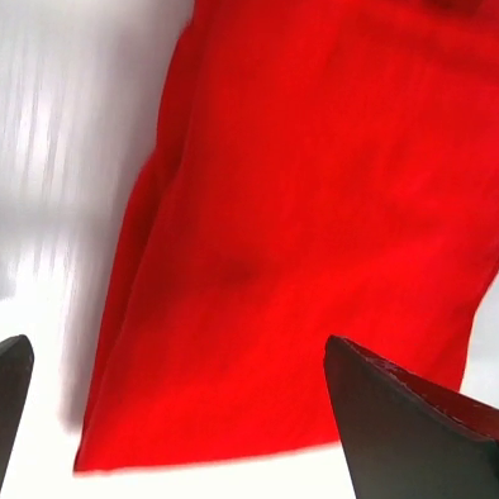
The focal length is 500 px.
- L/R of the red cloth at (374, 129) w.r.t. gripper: right
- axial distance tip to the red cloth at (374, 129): 8 centimeters
